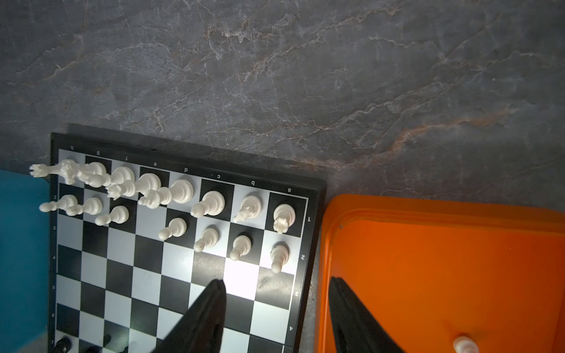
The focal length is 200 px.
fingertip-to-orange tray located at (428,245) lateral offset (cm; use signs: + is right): 12.6
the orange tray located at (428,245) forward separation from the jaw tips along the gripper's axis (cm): 5.7
